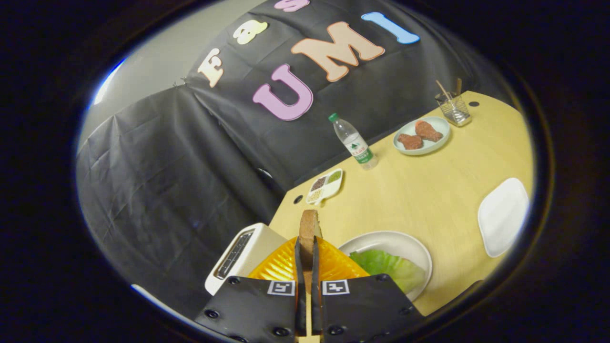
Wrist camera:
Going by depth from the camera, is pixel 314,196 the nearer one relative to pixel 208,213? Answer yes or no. yes
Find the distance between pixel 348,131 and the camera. 18.6 in
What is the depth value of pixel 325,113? 30.8 in
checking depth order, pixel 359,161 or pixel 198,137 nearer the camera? pixel 359,161
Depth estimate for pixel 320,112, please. 31.0 in
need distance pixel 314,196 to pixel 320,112 20.7 in
